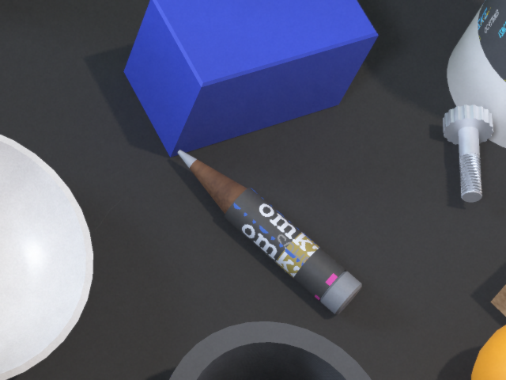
1. Depth estimate for the marker @ (278, 237), please. Answer in centimetres. Use a full sentence.
From the viewpoint of this photo, the marker @ (278, 237) is 72.8 centimetres away.
2. distance camera the block @ (243, 64)
Answer in centimetres. Tell me briefly.
The scene depth at the block @ (243, 64) is 71.6 centimetres.
3. Next, the distance between the spot at (201, 91) and the marker @ (278, 237). Answer in centimetres. Use a full sentence.
The estimated distance from the marker @ (278, 237) to the spot at (201, 91) is 7.4 centimetres.
4. I'd like the distance from the camera to the bolt @ (469, 138). Answer in centimetres. Use a full sentence.
In camera coordinates, the bolt @ (469, 138) has a depth of 78.6 centimetres.
